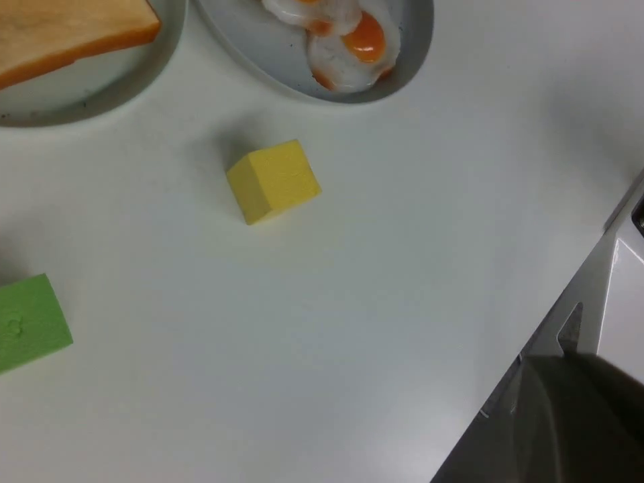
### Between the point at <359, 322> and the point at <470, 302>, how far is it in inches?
About 3.7 inches, straight-line.

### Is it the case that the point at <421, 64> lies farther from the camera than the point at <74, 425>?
yes

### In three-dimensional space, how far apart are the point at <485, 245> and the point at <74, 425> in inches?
Close to 11.8 inches.

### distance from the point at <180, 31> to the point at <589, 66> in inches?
It's about 15.6 inches.

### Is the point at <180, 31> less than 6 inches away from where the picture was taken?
no

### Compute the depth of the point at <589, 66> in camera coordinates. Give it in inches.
About 22.3 inches from the camera.

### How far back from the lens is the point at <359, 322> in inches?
It's about 15.1 inches away.

